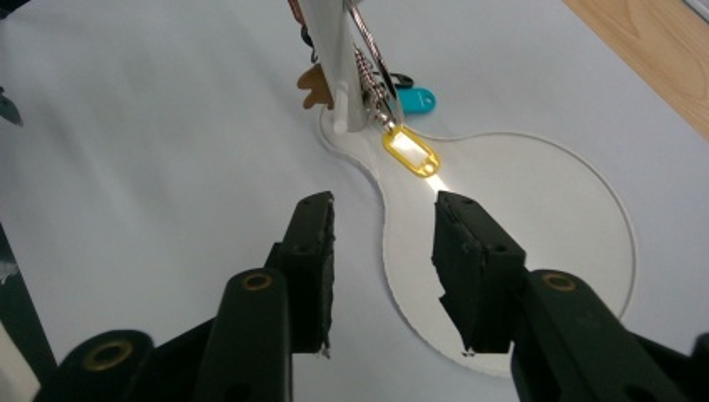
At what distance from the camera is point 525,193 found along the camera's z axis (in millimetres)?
264

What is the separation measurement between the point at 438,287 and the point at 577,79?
195 millimetres

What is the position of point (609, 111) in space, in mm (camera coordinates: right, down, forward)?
(193, -67, 273)

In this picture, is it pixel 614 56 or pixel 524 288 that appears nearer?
pixel 524 288

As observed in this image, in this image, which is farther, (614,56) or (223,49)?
(223,49)

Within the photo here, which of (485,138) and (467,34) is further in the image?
(467,34)

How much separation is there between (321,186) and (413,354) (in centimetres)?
14.2

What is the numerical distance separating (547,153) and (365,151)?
13.5 centimetres

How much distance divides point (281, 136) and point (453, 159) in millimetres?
141

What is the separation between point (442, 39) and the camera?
0.991 ft

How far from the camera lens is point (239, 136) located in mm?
308

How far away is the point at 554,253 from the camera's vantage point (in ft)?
0.830

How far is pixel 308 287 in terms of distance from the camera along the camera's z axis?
75mm

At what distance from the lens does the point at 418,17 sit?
12.15 inches

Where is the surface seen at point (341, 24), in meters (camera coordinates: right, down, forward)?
(-0.006, -0.082, 0.169)

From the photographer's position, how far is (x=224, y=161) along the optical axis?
1.002 feet

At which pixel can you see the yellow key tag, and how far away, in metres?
[410, 151], 0.280 metres

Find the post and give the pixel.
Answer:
[333,57]

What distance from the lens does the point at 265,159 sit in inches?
11.85
